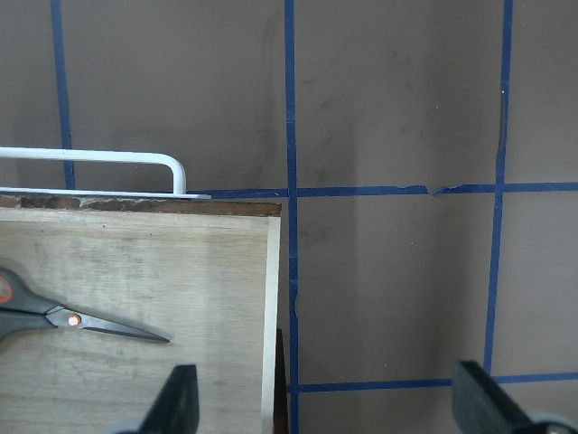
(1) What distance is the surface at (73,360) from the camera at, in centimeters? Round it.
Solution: 36
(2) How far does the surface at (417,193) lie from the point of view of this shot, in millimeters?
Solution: 478
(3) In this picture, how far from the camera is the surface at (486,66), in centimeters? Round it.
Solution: 46
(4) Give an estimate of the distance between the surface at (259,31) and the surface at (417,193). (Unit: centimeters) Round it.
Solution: 25
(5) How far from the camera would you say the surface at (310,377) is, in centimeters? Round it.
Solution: 51
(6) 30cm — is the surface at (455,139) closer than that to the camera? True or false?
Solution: false
